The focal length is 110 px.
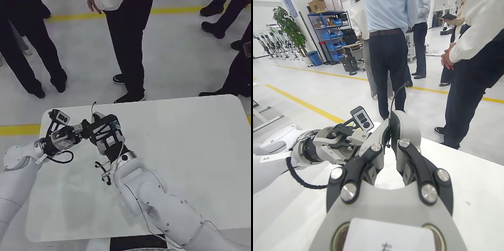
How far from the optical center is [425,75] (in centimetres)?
243.5

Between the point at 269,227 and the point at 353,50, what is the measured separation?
410.4cm

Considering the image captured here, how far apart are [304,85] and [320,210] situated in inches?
144.86

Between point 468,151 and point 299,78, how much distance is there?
15.880 feet

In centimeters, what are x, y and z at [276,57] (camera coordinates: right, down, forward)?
(-503.5, -343.0, 562.0)

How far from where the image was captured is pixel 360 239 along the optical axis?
4.6cm

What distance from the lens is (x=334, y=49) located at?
13.561ft

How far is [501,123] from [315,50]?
6091mm

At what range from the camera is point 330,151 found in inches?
7.63

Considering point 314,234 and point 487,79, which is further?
point 487,79

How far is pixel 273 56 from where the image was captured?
5618 mm

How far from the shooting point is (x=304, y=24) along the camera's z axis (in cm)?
382.9

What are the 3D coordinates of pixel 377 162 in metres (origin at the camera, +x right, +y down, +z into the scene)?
(0.000, 0.028, 0.084)

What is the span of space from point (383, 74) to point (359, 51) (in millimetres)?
3178

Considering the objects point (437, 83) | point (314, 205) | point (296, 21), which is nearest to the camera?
point (314, 205)

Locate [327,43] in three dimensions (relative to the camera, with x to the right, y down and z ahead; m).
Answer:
(-1.928, -3.194, 4.119)

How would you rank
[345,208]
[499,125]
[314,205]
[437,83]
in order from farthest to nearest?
[437,83] > [499,125] > [314,205] > [345,208]

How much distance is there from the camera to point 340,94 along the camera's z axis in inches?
99.00

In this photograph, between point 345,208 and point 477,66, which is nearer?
point 345,208

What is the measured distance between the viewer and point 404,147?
83mm

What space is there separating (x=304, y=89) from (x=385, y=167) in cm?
339.9

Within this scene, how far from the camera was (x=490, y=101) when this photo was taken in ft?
4.854

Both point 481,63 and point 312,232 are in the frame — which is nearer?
point 312,232
